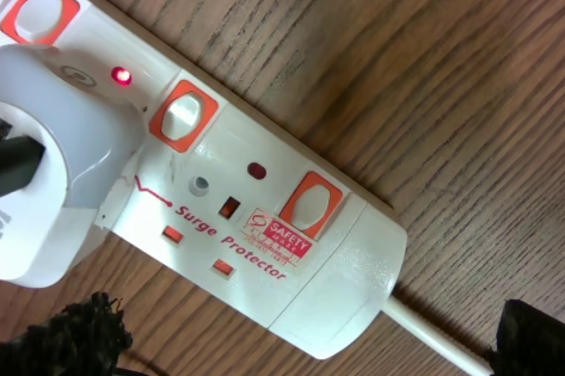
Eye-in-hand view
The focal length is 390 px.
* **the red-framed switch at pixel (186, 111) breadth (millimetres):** 16
